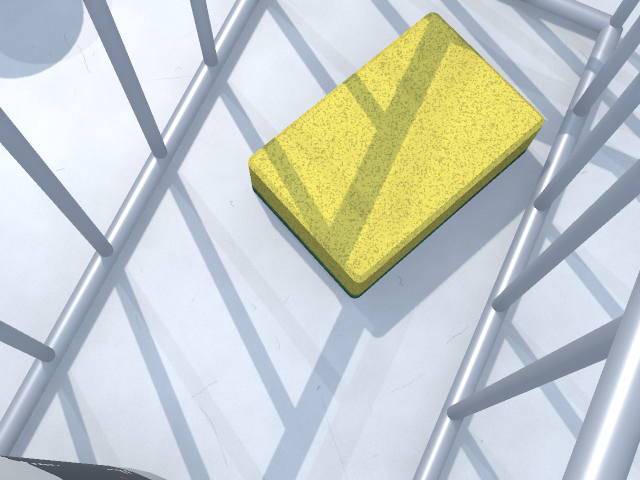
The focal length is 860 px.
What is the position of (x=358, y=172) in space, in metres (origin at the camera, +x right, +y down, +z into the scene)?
(0.015, -0.026, 0.335)

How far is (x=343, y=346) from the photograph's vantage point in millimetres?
349

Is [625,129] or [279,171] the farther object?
[625,129]

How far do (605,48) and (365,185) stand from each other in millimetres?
132

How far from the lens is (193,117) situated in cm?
36.8

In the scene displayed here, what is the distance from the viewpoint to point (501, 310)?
0.340m

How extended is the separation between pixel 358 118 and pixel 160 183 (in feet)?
0.297

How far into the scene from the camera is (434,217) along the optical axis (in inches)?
13.08

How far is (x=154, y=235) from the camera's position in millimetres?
360

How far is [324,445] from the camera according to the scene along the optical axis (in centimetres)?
33.8

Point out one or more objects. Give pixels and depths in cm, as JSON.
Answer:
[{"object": "sponge", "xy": [393, 153], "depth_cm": 33.8}]

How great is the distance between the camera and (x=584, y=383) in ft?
1.137

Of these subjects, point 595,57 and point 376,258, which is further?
point 595,57

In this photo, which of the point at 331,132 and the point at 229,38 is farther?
the point at 229,38

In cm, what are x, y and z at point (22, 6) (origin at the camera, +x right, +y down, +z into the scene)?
(-13.5, -10.6, 38.8)

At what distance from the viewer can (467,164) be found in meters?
0.337

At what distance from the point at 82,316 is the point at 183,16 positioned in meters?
0.144

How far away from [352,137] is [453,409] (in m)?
0.112
